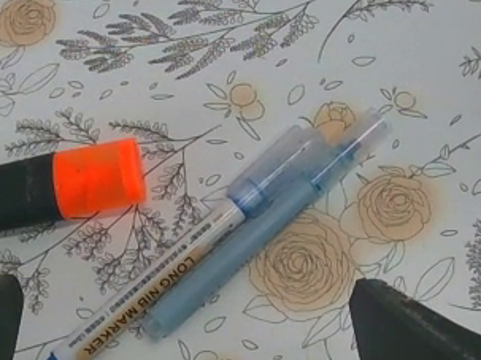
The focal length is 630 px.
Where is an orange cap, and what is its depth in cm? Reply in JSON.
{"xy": [99, 178], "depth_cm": 23.6}
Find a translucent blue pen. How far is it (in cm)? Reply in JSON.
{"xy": [324, 167], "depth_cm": 23.3}
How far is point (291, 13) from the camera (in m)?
0.260
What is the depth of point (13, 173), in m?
0.241
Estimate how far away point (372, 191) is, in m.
0.237
